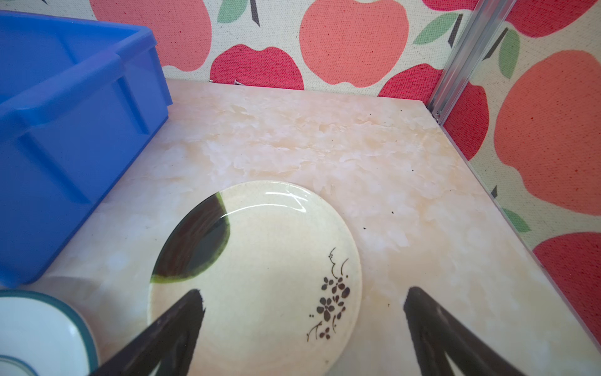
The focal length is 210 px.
Question: Up or down relative to the camera picture to get the arm pointing at the blue plastic bin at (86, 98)?
A. down
B. up
Answer: B.

Question: How far to the side of the end effector does the plate at (261, 247) lie?
A. 1.3 inches left
B. 1.3 inches right
Answer: A.

Question: am i left of the blue plastic bin
A. Yes
B. No
Answer: B.

